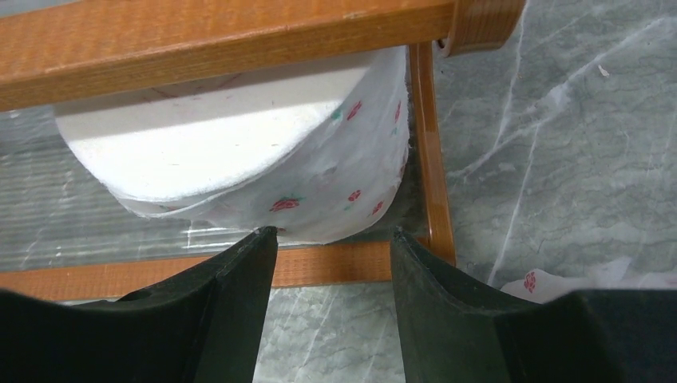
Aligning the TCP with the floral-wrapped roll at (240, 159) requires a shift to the left.
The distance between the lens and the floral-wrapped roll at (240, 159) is 3.4 inches.
